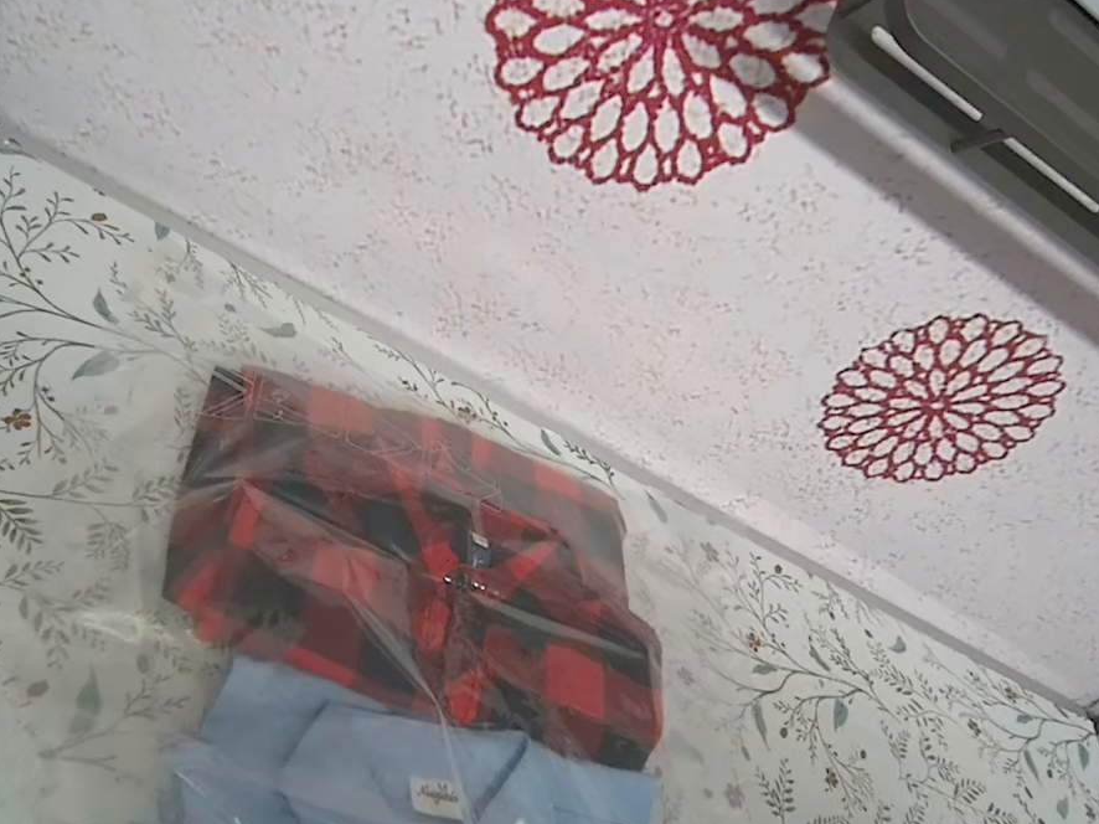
If you measured the red plaid shirt with a tape, what would you get along its longest side? I need it in inches. A rough figure will do. Leave out the unit.
12
